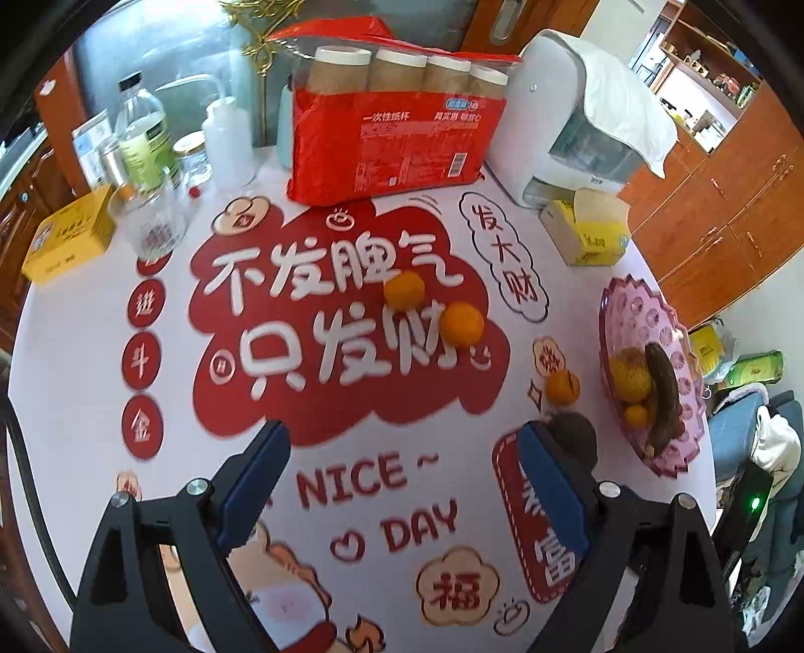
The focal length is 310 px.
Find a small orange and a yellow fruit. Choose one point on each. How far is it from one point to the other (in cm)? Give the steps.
Small orange: pixel (462, 325), depth: about 28.7 cm
Yellow fruit: pixel (562, 389), depth: about 28.8 cm
Difference across the image: about 12.9 cm
Depth difference = 28.8 - 28.7 = 0.1 cm
Straight-line distance = sqrt(difference across the image^2 + depth difference^2) = sqrt(12.9^2 + 0.1^2) = 12.9 cm
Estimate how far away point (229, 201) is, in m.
0.330
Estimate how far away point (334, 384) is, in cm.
27.1
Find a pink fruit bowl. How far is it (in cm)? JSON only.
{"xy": [634, 316], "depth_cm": 36.3}
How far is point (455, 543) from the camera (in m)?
0.233
